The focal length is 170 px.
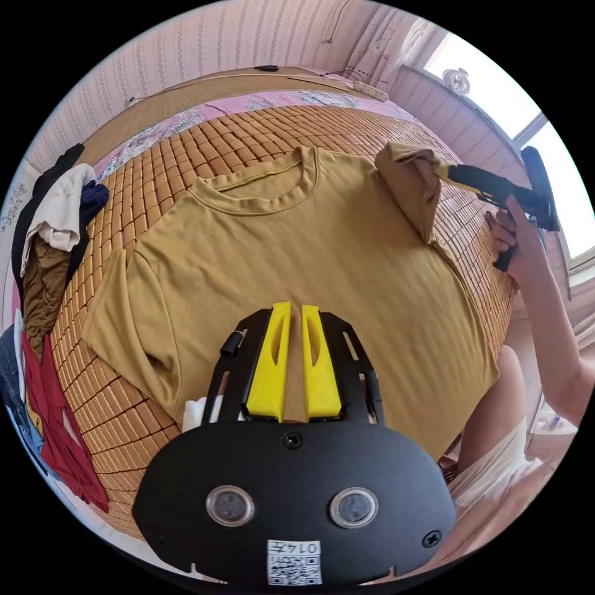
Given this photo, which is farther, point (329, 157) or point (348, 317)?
point (329, 157)

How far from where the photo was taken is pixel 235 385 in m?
0.067

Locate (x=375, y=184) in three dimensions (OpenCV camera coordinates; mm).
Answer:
(127, -200, 237)

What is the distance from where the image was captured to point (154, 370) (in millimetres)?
138

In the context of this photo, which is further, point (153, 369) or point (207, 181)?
point (207, 181)

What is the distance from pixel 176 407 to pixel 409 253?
13.84 inches

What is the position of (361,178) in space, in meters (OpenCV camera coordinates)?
(0.101, -0.208, 0.236)

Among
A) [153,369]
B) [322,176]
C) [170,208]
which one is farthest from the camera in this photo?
[322,176]

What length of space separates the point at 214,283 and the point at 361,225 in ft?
0.642

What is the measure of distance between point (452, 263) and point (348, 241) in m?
0.203

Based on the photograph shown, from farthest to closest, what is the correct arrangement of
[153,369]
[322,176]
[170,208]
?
1. [322,176]
2. [170,208]
3. [153,369]

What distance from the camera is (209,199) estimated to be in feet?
0.593

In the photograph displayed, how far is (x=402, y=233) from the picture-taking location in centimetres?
22.5

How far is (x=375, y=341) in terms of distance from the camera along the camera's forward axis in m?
0.185

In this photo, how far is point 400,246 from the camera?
8.63 inches

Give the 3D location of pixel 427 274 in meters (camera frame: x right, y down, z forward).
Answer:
(0.190, -0.044, 0.219)

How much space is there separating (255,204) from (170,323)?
168 millimetres

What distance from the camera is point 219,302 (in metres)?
0.165

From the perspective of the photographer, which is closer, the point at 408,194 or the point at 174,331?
the point at 174,331

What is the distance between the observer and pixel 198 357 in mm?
150

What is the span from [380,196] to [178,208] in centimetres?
29.8

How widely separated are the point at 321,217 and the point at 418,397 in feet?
0.881

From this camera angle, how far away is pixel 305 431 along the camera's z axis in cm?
4.8
